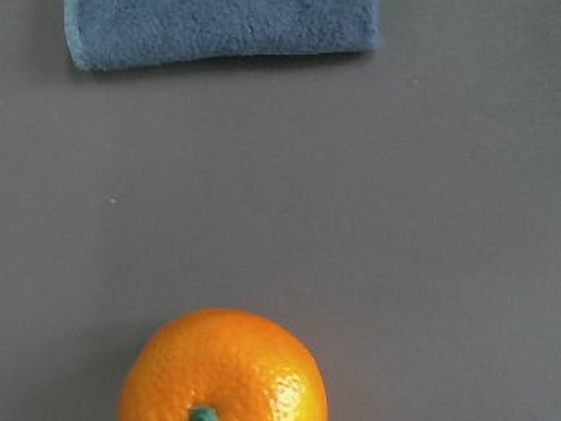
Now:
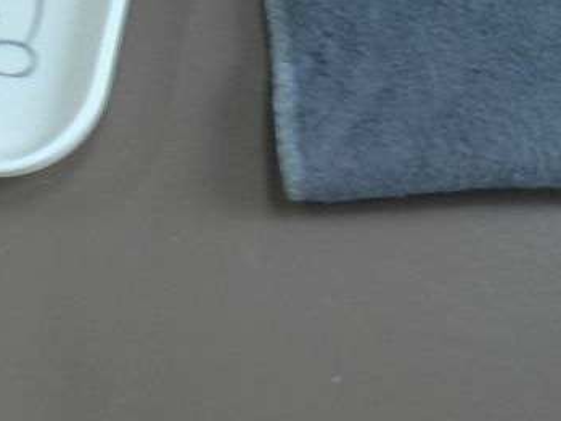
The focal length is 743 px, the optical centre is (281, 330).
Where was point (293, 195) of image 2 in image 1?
[80, 65]
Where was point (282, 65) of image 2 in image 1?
out of view
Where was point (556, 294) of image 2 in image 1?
[267, 133]
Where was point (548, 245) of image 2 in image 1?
[263, 98]
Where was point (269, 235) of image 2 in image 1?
[67, 97]
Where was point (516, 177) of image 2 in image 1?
[233, 46]
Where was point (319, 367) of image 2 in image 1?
[100, 191]
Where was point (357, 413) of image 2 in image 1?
[127, 223]
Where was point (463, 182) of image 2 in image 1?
[197, 51]
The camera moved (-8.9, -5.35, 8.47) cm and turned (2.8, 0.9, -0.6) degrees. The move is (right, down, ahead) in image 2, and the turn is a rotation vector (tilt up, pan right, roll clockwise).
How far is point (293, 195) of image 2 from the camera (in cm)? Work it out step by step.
Match in image 1: (80, 65)
Lens distortion: small
With the camera's turn undone = (80, 65) rotated by (-2.8, -0.9, 0.6) degrees = (73, 102)
Shift in x = 73 - 293 = -220 px
Pixels from centre = 73 - 281 = -208 px
Depth = (focal length * move right - pixels from centre * move ahead) / shift = (743 * (-8.9) - (-208) * 8.47) / (-220) = (-6612.7 - (-1761.76)) / (-220) = -4850.94 / (-220) = 22.0 cm
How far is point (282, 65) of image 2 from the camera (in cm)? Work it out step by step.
Match in image 1: out of view, so can't triangulate
Depth by eye ≈ 22.1 cm
